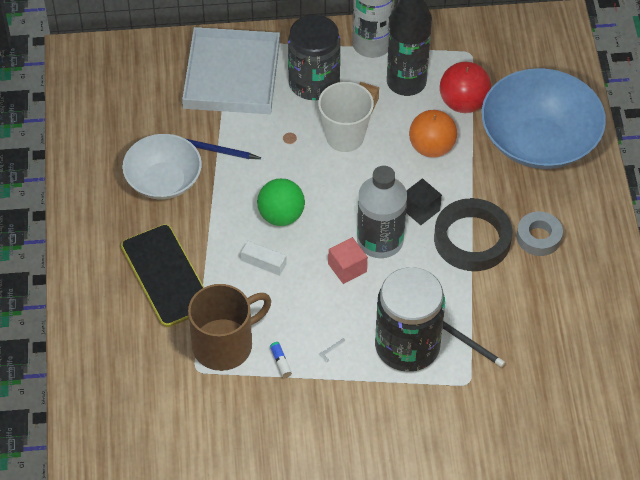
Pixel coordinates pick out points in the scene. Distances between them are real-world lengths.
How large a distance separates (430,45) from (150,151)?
464mm

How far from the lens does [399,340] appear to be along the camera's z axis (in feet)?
7.580

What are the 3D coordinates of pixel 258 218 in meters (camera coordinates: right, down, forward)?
(-0.087, -0.030, 2.518)

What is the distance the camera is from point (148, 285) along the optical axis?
8.016 ft

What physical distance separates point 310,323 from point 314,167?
264 millimetres

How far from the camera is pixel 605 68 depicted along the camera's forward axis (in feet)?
12.275

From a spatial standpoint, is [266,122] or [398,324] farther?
[266,122]

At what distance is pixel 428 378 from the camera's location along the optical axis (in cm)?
237.1

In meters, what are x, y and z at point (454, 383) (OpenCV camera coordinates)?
(0.178, 0.190, 2.367)

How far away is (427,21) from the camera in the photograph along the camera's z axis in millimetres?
2533

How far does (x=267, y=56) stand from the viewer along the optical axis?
2.684m

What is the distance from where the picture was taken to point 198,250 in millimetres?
2487

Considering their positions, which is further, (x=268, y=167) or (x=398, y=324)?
(x=268, y=167)

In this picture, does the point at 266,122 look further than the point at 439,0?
No

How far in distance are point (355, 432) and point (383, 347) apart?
11.8 cm

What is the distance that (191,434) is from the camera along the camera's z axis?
7.620 ft

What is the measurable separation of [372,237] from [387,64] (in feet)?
1.042

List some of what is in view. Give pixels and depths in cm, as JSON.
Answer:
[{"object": "bowl", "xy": [543, 118], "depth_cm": 261.8}, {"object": "block", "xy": [263, 258], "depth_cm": 245.1}]
